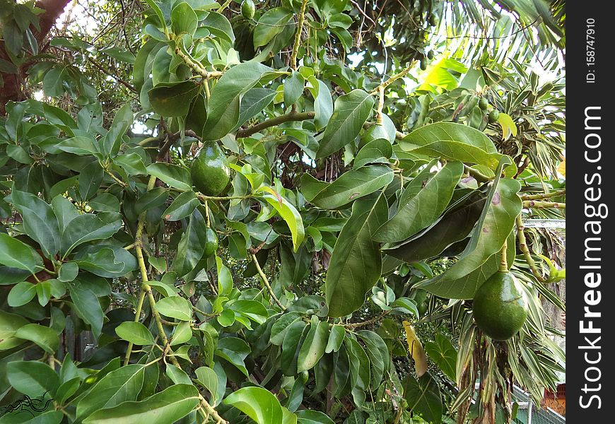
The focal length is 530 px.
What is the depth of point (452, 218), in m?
0.78
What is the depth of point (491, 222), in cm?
69.0
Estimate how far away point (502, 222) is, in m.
0.69
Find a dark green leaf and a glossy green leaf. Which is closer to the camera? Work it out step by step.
Dark green leaf: pixel (355, 257), depth ≈ 81.9 cm
Glossy green leaf: pixel (481, 242), depth ≈ 69.0 cm
Depths: 69.0 < 81.9
Answer: glossy green leaf
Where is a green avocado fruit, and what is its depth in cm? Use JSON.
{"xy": [500, 307], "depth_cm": 75.5}
